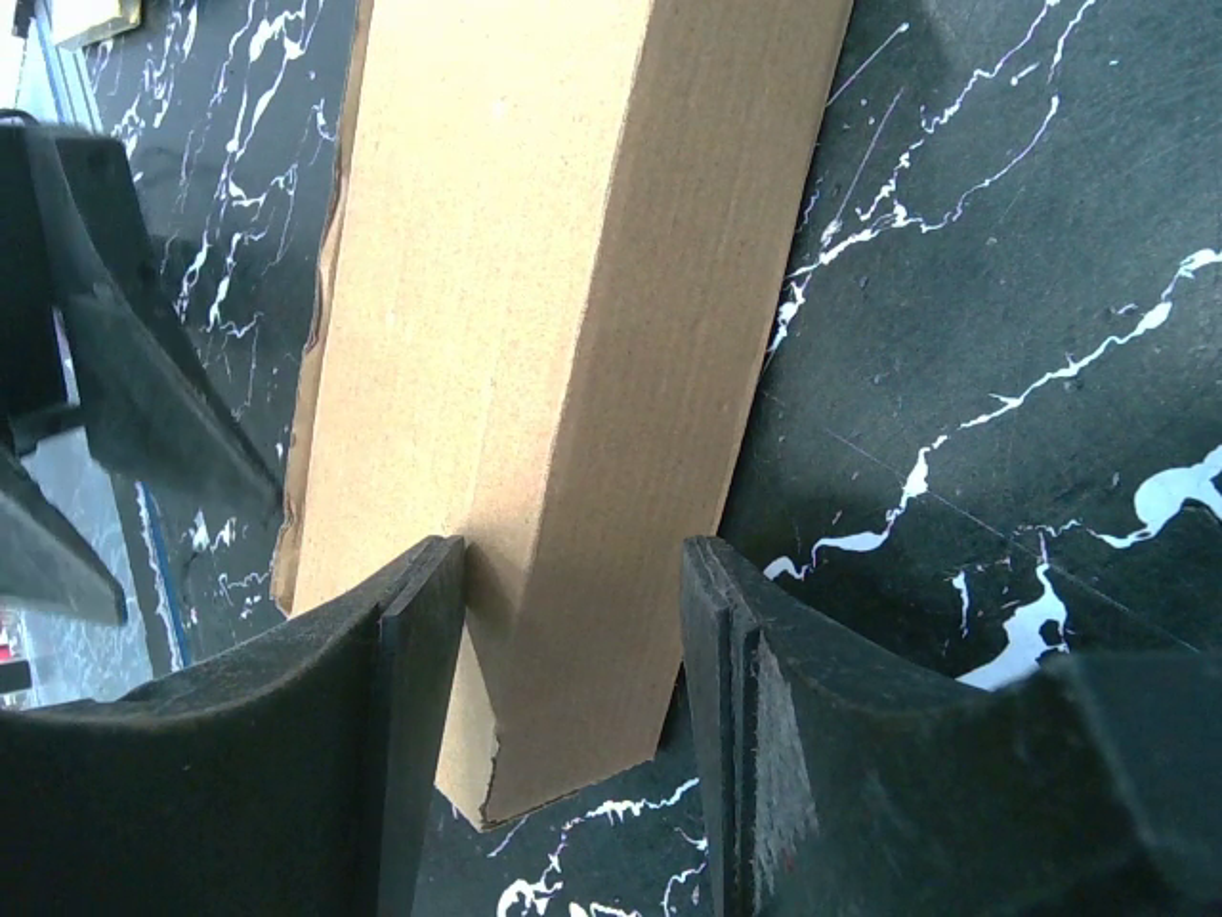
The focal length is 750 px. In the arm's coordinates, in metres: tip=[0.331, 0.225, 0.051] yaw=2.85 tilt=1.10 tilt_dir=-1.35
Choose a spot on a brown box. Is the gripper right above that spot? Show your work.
Brown box: pixel (566, 201)
Spot straight below the gripper: (571, 550)
Offset right in the picture ≈ 0.015 m
Offset up in the picture ≈ 0.062 m
Picture right, in the arm's axes = (cos(yaw), sin(yaw)) = (cos(2.85), sin(2.85)) = (-0.958, 0.287)
Picture up, in the arm's axes = (-sin(yaw), cos(yaw)) = (-0.287, -0.958)
Move = offset right × picture right + offset up × picture up = 0.015 × (-0.958, 0.287) + 0.062 × (-0.287, -0.958) = (-0.032, -0.055) m
New position = tip + move = (0.331, 0.225) + (-0.032, -0.055) = (0.299, 0.170) m
Length of the move = √((-0.032)² + (-0.055)²) = 0.064 m
Lined up (within 0.02 m)? 0.064 ≥ 0.02, so no
